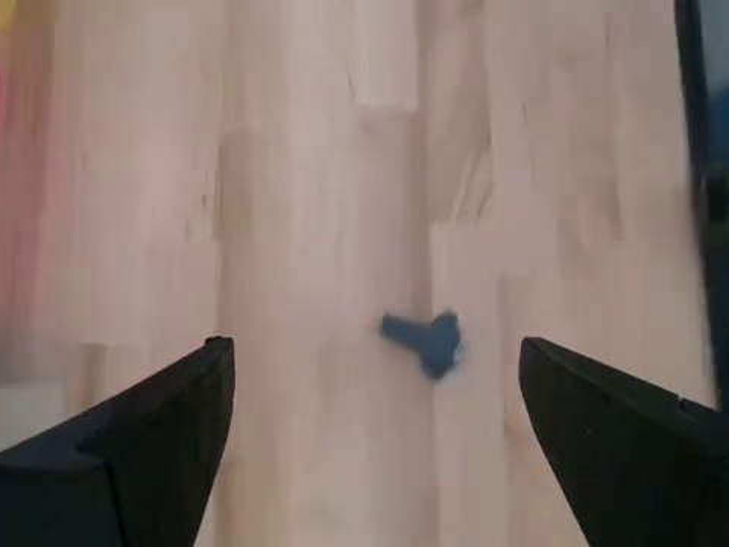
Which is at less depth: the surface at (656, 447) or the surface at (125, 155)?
the surface at (656, 447)
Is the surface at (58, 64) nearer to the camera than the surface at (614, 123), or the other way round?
the surface at (58, 64)
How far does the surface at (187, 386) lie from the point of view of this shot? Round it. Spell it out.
eight centimetres
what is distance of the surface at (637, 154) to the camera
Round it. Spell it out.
thirty-six centimetres
